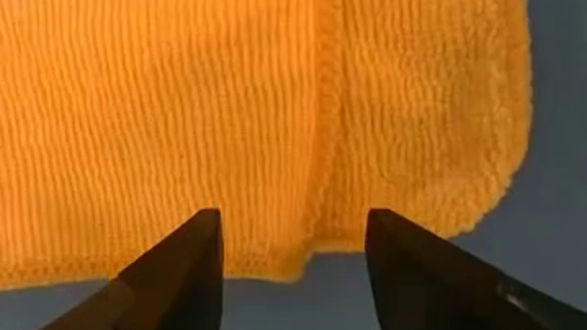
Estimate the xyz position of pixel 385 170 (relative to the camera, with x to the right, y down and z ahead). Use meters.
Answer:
(0.021, 0.001, 0.123)

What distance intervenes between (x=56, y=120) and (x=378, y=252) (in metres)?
0.077

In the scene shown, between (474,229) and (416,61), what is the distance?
44 mm

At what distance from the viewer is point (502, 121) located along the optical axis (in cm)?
11.8

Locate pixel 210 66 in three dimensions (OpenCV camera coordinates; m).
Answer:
(-0.018, -0.021, 0.113)

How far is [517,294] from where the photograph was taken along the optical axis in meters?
0.072

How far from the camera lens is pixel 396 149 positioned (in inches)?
4.79

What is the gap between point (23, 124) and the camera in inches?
4.61

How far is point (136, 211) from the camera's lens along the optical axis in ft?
0.394

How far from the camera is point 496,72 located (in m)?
0.116

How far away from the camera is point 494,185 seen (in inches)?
4.78

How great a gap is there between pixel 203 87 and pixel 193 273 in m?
0.050

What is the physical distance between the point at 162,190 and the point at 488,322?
0.252ft

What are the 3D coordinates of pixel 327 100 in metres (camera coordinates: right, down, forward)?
(0.007, -0.014, 0.117)

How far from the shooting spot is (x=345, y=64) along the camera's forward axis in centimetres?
11.6

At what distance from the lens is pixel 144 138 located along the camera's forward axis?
0.117 meters

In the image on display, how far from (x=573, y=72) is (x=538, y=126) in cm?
1.4
